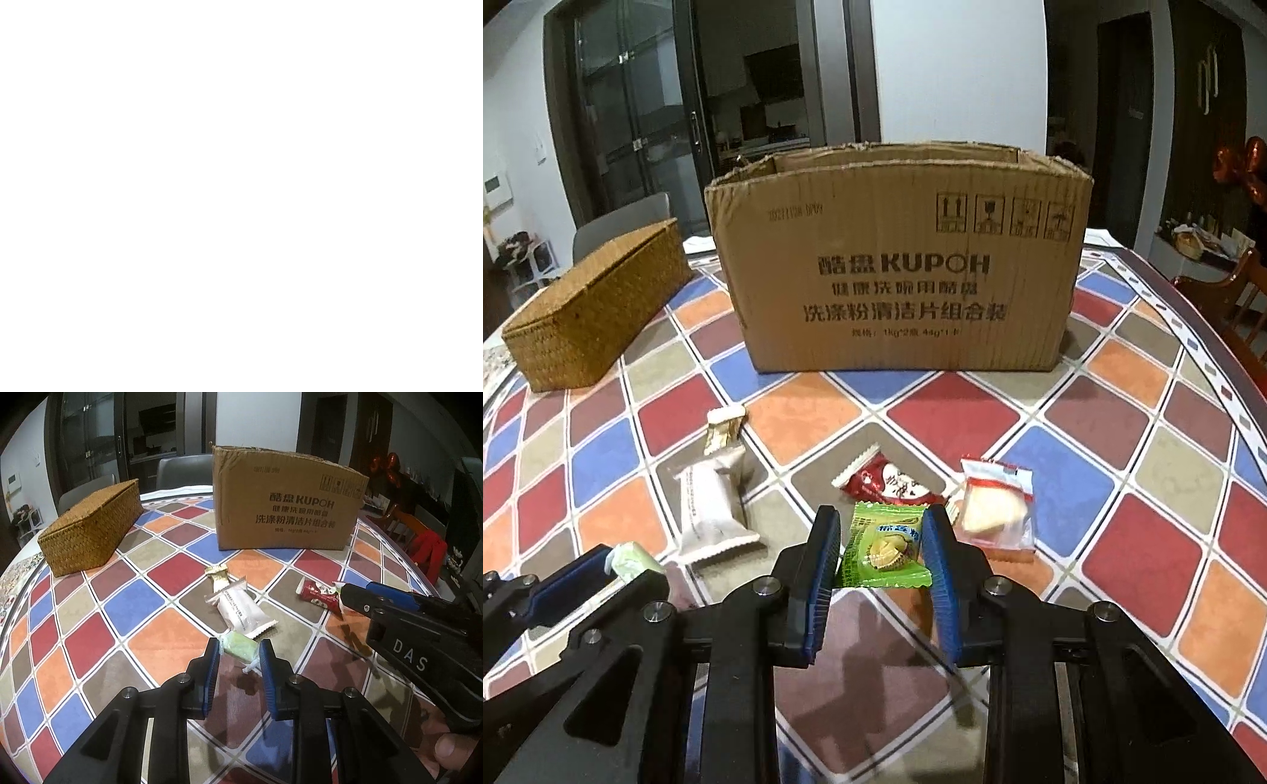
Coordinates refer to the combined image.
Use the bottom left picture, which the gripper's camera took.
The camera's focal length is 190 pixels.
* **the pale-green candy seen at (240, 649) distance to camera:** 118mm.
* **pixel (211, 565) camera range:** 252mm.
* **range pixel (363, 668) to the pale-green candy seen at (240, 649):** 142mm.
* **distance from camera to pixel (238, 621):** 167mm.
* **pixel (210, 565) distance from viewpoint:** 253mm.
